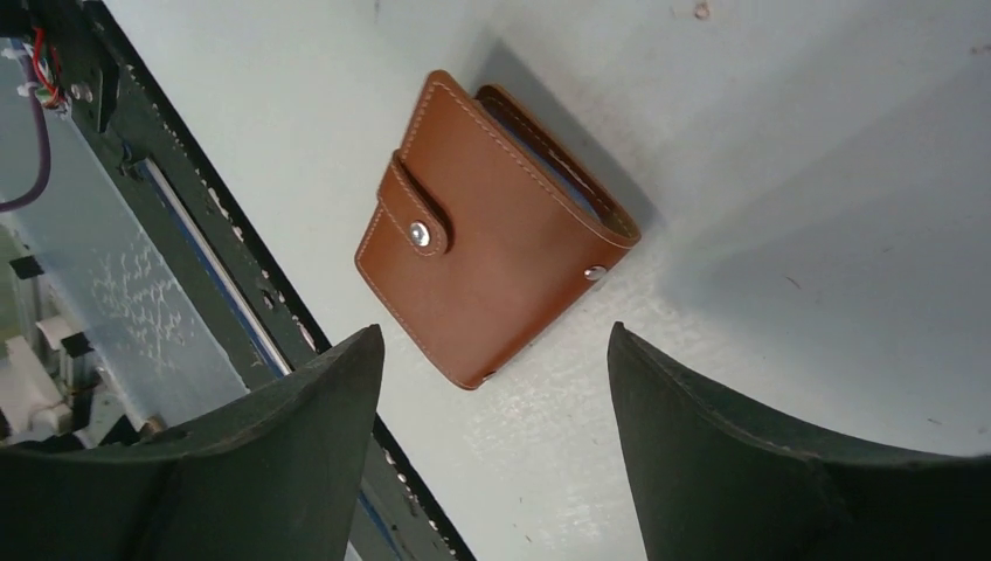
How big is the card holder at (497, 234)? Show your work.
Actual size ≈ 8.1 cm
Edges: (395, 152), (557, 315)
Apparent size = √((557 - 395)² + (315 - 152)²) = 230 px
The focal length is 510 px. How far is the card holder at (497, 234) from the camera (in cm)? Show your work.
Distance from the camera = focal length × actual size / apparent size = 510 × 8.1 / 230 = 18.0 cm
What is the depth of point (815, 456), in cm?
6.1
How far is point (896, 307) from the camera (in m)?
0.123
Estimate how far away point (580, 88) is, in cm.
15.0
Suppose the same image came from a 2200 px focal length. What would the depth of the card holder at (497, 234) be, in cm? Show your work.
Distance from the camera = focal length × actual size / apparent size = 2200 × 8.1 / 230 = 77.5 cm
